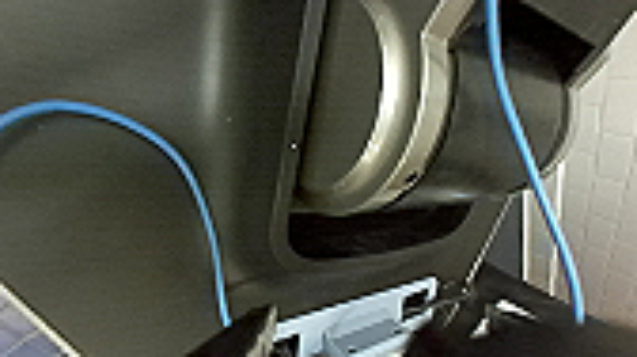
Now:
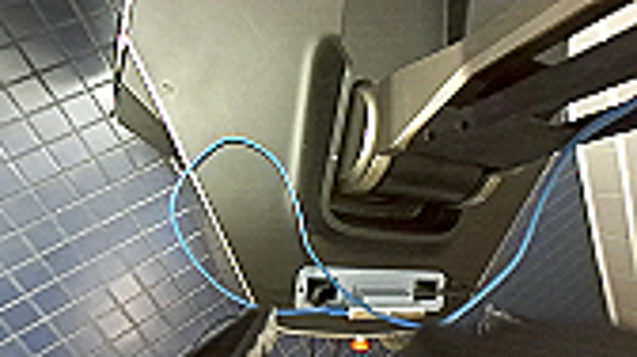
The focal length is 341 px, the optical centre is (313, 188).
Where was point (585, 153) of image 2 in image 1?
hidden
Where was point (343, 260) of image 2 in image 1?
[306, 302]
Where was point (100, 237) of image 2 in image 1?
out of view
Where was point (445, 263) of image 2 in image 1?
[439, 266]
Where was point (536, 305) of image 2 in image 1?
hidden
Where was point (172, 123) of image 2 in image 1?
out of view
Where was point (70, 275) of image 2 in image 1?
out of view
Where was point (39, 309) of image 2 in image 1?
out of view
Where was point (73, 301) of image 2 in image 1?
out of view
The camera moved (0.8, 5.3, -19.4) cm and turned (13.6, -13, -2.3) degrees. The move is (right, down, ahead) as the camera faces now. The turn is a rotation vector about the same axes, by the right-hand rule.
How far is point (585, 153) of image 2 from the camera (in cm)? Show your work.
In image 1: hidden, so can't triangulate
Estimated depth ≈ 99.9 cm
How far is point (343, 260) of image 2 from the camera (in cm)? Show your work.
In image 1: (306, 302)
Lens distortion: small
Without the rotation = (306, 302) rotated by (-13.6, 13, 2.3) degrees = (382, 407)
Shift in y = 407 - 260 = 147 px
Pixels from centre = 407 - 188 = 219 px
Depth = (focal length · move down - pixels from centre · move ahead) / shift = (341 · 5.3 - 219 · (-19.4)) / 147 = (1807.3 - (-4248.6)) / 147 = 6055.9 / 147 = 41.2 cm
